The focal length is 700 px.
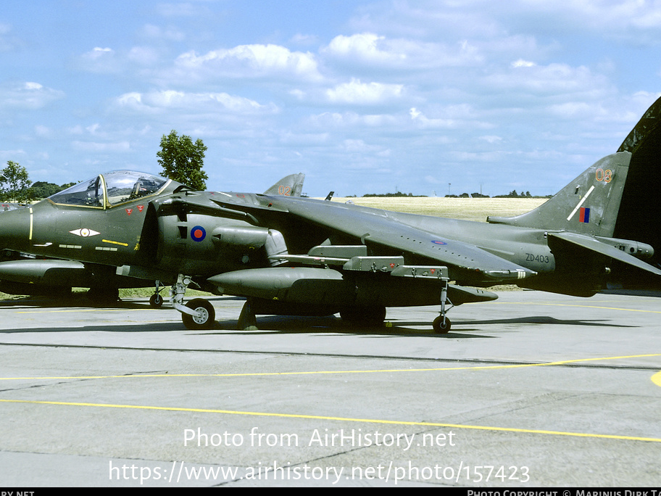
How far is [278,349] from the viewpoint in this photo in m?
12.3

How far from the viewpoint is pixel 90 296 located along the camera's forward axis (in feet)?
75.0

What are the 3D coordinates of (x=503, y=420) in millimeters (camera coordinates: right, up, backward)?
(1696, -1696, -6913)

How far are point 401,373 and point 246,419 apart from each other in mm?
3586

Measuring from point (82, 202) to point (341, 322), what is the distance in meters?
7.01

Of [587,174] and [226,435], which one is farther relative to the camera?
[587,174]

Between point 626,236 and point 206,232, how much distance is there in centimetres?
2504

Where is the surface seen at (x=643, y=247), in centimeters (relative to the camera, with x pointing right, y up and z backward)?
(837, 1, -1892)

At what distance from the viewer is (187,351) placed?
12001 mm

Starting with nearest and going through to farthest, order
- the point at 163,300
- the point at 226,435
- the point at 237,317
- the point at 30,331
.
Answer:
1. the point at 226,435
2. the point at 30,331
3. the point at 237,317
4. the point at 163,300

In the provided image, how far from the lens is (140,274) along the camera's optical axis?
15.5 m

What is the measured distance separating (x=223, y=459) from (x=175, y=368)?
4.95 metres

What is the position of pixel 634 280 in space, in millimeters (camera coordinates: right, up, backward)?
(15141, -1607, -35194)

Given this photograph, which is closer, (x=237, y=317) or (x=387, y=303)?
(x=387, y=303)

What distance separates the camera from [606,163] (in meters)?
20.1

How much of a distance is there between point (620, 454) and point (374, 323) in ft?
36.6

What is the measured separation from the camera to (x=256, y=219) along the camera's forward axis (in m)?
16.1

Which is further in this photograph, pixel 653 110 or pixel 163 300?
pixel 653 110

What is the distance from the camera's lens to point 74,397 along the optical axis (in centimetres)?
791

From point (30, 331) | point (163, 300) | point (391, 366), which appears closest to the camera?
point (391, 366)

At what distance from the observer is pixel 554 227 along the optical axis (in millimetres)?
19464

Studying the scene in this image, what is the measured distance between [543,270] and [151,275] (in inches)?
389

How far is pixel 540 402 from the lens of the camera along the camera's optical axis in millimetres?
7865
